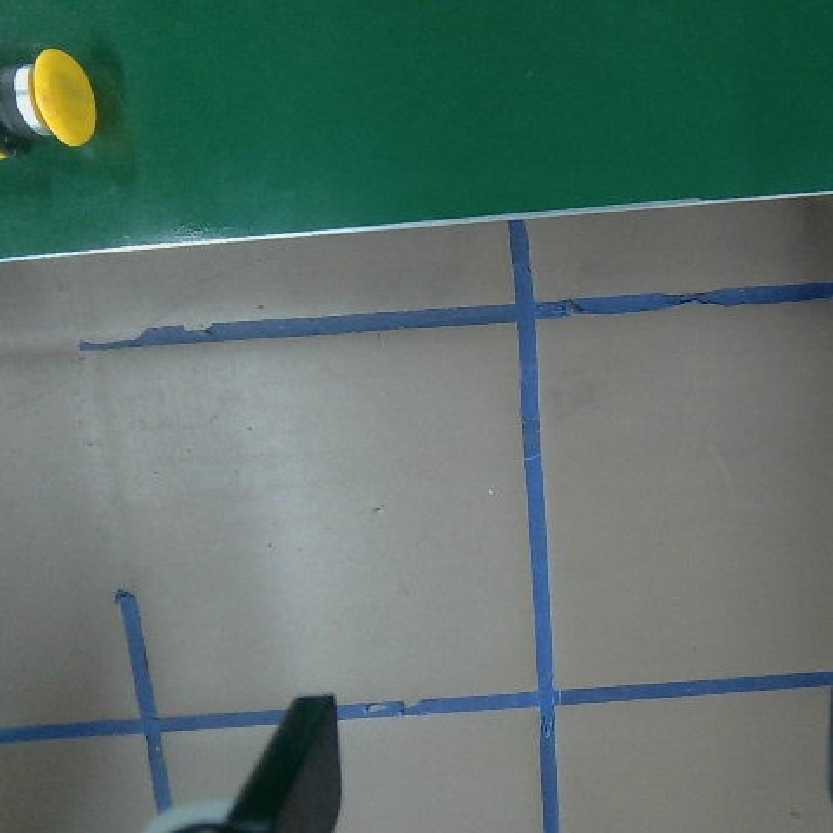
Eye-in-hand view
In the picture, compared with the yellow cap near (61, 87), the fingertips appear lower.
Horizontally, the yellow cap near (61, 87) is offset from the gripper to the left.
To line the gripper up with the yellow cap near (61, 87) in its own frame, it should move 20.8 cm left and 17.7 cm up.
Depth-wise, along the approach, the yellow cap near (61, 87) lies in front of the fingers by 20.3 cm.
